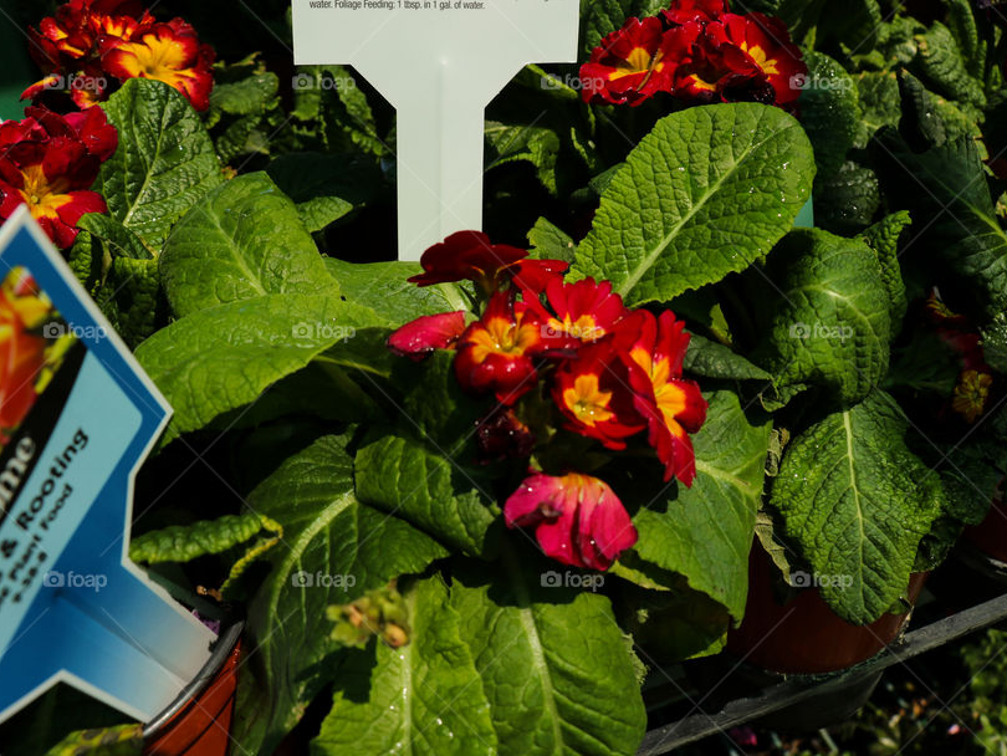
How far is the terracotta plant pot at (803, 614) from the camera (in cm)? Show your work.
Opposite edges: (749, 559), (901, 632)
True size ≈ 7.6 cm
Size in the image = sqrt((901 - 749)^2 + (632 - 559)^2) = 169 px
Focal length ≈ 1100 px
Distance from the camera = focal length * true size / size in the image = 1100 * 7.6 / 169 = 49.5 cm
